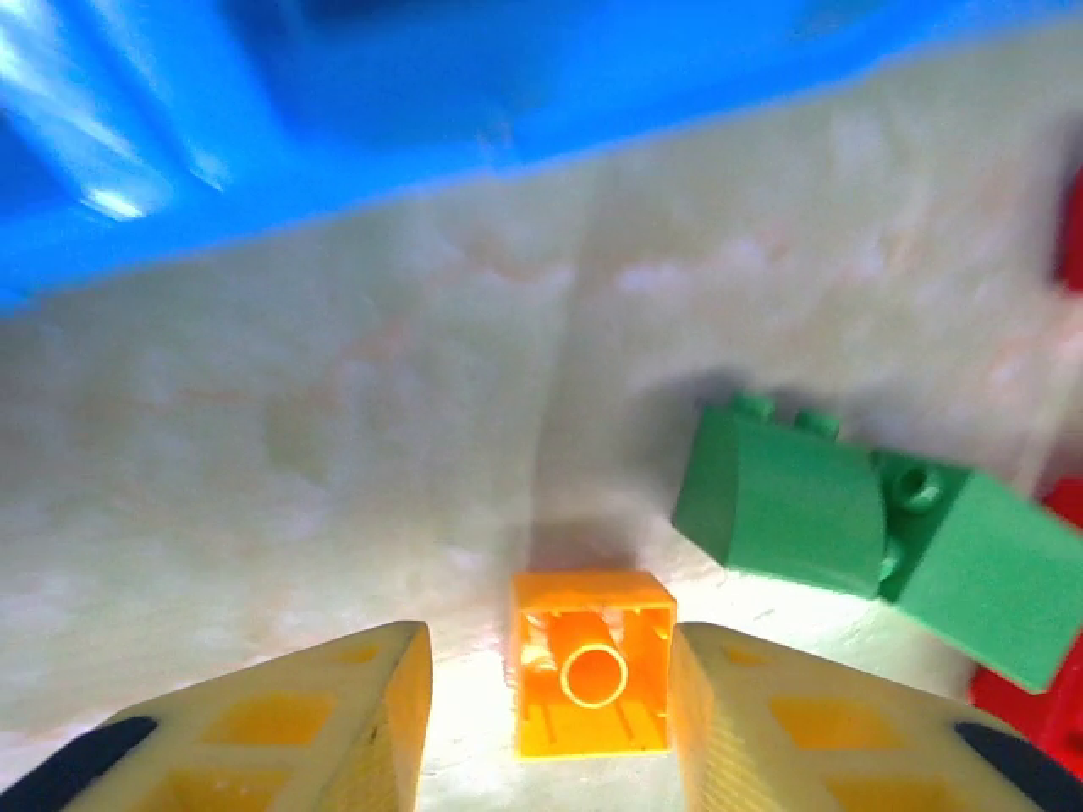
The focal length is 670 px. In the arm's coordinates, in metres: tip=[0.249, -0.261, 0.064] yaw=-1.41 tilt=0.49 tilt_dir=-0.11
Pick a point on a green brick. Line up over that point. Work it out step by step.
Green brick: at (987, 574)
Going straight down, the gripper lands at: (516, 530)
Error right in the picture ≈ 0.089 m
Error up in the picture ≈ -0.003 m
Picture right, in the arm's axes = (cos(yaw), sin(yaw)) = (cos(-1.41), sin(-1.41)) = (0.160, -0.987)
Picture up, in the arm's axes = (-sin(yaw), cos(yaw)) = (0.987, 0.160)
Move = error right × picture right + error up × picture up = 0.089 × (0.160, -0.987) + (-0.003) × (0.987, 0.160) = (0.011, -0.088) m
Target = tip + move = (0.249, -0.261) + (0.011, -0.088) = (0.260, -0.349) m
Length of the move = √(0.011² + (-0.088)²) = 0.089 m
Lined up to begin with (within 0.02 m)? 0.089 ≥ 0.02, so no
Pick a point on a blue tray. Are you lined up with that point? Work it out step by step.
Blue tray: at (171, 127)
Going straight down, the gripper lands at: (516, 530)
Error right in the picture ≈ -0.046 m
Error up in the picture ≈ 0.062 m
Picture right, in the arm's axes = (cos(yaw), sin(yaw)) = (cos(-1.41), sin(-1.41)) = (0.160, -0.987)
Picture up, in the arm's axes = (-sin(yaw), cos(yaw)) = (0.987, 0.160)
Move = error right × picture right + error up × picture up = -0.046 × (0.160, -0.987) + 0.062 × (0.987, 0.160) = (0.054, 0.055) m
Target = tip + move = (0.249, -0.261) + (0.054, 0.055) = (0.303, -0.206) m
Length of the move = √(0.054² + 0.055²) = 0.077 m
Lined up (within 0.02 m)? 0.077 ≥ 0.02, so no
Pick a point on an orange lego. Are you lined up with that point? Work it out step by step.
Orange lego: at (593, 633)
Going straight down, the gripper lands at: (516, 530)
Error right in the picture ≈ 0.014 m
Error up in the picture ≈ -0.016 m
Picture right, in the arm's axes = (cos(yaw), sin(yaw)) = (cos(-1.41), sin(-1.41)) = (0.160, -0.987)
Picture up, in the arm's axes = (-sin(yaw), cos(yaw)) = (0.987, 0.160)
Move = error right × picture right + error up × picture up = 0.014 × (0.160, -0.987) + (-0.016) × (0.987, 0.160) = (-0.014, -0.016) m
Target = tip + move = (0.249, -0.261) + (-0.014, -0.016) = (0.235, -0.277) m
Length of the move = √((-0.014)² + (-0.016)²) = 0.021 m
Lined up (within 0.02 m)? 0.021 ≥ 0.02, so no
